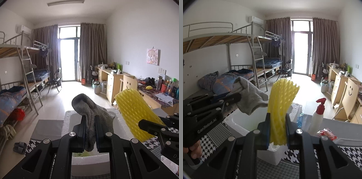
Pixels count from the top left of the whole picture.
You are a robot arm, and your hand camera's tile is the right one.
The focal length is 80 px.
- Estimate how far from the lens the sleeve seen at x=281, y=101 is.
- 11 centimetres
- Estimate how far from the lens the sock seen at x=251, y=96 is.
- 17 centimetres
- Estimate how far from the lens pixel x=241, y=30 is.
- 174 centimetres
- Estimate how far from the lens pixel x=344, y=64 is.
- 184 centimetres
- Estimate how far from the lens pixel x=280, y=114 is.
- 10 centimetres
